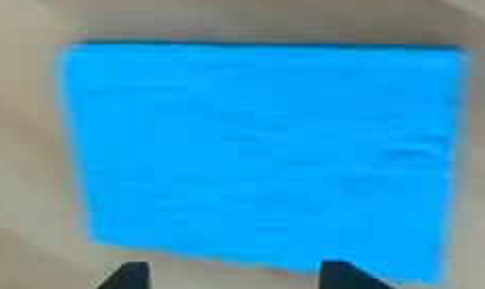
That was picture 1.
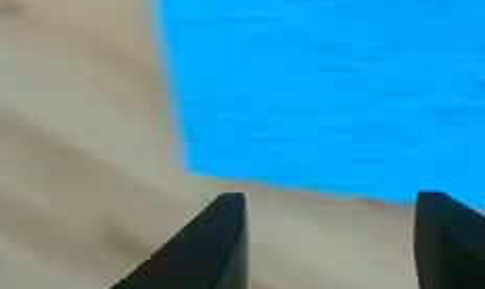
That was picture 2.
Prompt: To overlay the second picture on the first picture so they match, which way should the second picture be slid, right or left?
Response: left

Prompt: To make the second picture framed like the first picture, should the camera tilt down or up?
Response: up

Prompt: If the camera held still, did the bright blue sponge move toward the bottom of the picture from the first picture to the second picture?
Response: no

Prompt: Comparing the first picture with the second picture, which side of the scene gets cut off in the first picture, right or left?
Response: left

